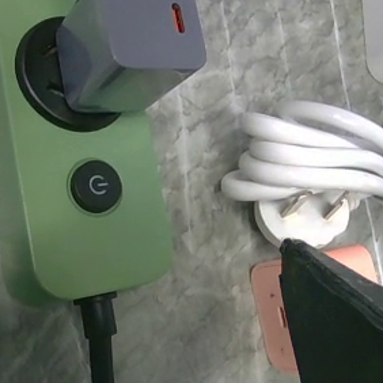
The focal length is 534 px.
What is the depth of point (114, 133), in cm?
16.3
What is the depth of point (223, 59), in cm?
23.3
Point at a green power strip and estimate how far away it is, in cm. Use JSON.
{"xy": [21, 250], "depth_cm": 14.9}
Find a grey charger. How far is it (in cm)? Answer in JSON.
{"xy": [129, 39], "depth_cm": 12.9}
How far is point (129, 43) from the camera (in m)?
0.13
